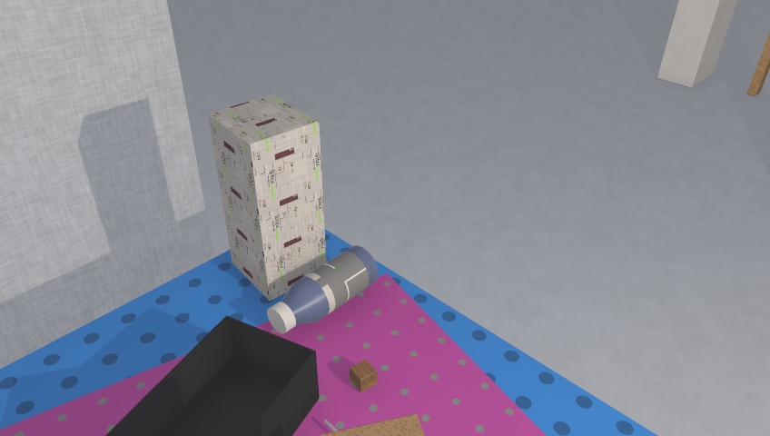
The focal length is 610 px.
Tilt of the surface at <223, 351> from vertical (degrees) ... 0
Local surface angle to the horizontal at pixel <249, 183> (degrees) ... 90
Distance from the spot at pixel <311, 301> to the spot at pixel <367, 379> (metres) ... 0.101
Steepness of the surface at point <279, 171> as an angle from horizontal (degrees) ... 90
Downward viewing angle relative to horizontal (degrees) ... 35
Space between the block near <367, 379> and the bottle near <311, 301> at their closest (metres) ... 0.073
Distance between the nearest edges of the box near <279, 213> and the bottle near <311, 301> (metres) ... 0.017
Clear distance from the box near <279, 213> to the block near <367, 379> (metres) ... 0.144
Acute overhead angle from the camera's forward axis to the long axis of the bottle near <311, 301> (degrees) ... 42
